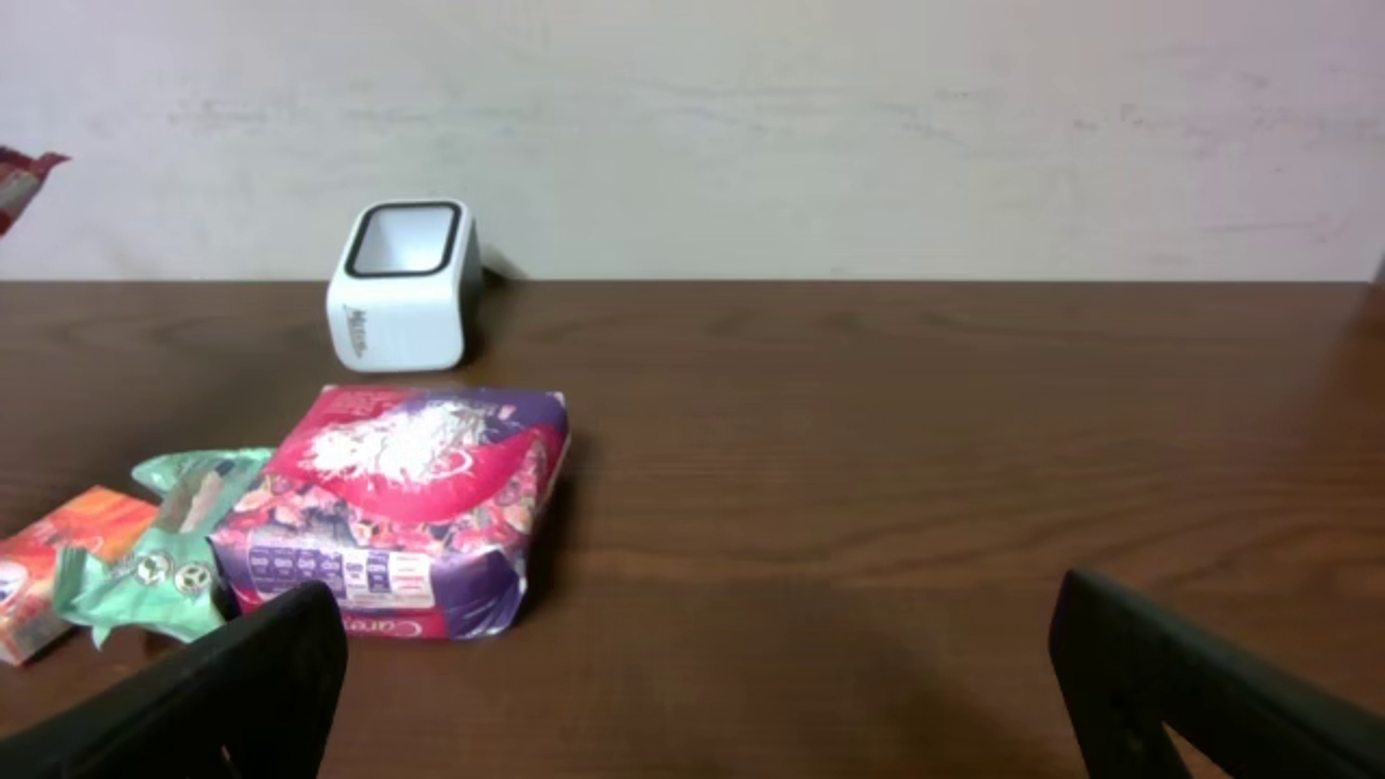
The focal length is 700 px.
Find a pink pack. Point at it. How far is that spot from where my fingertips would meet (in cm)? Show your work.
Where the fingertips would meet: at (684, 644), depth: about 9.5 cm
Pink pack: at (386, 509), depth: about 27.7 cm
Ahead = object depth - fingertip depth = 27.7 - 9.5 = 18.2 cm
Right of the fingertips: about -11.8 cm
Down from the fingertips: about 1.4 cm
Straight-line distance = sqrt(ahead^2 + right^2 + down^2) = sqrt(18.2^2 + (-11.8)^2 + 1.4^2) = 21.7 cm
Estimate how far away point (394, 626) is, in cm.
27.7
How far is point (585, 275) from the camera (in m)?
0.61
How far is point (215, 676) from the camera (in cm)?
7.1
